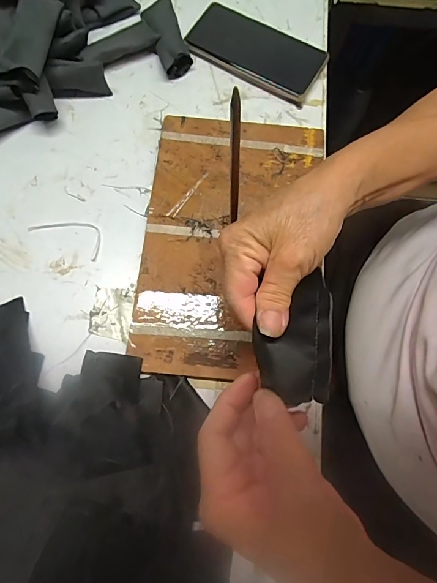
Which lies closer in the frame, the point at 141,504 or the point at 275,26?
the point at 141,504

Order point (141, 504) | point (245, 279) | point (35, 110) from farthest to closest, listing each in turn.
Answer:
point (35, 110) > point (141, 504) > point (245, 279)

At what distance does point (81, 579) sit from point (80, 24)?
0.53 meters

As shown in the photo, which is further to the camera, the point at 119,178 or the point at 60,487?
the point at 119,178

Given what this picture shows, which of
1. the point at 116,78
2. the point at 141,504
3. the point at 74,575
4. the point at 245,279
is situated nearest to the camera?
the point at 245,279

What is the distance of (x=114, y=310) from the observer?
38.3 cm

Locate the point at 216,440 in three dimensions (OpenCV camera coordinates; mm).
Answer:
(-1, 78, 215)

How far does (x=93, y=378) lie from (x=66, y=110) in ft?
0.99

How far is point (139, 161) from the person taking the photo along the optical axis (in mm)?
419

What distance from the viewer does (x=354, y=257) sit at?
17.26 inches

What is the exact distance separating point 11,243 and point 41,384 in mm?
148

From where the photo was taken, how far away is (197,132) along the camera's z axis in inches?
16.32

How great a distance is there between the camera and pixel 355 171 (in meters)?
0.24

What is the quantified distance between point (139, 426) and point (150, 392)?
0.03 metres

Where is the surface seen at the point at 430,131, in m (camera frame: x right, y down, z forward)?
(0.149, -0.113, 0.266)

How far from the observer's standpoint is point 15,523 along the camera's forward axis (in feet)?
0.99

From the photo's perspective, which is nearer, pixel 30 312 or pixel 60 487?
pixel 60 487

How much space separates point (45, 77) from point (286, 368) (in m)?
0.39

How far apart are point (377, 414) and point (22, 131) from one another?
46.8 cm

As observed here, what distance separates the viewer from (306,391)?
0.22 m

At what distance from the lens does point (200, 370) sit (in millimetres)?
362

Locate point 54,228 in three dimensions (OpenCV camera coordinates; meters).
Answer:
(-0.170, -0.067, 0.402)

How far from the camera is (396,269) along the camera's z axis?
0.36 meters
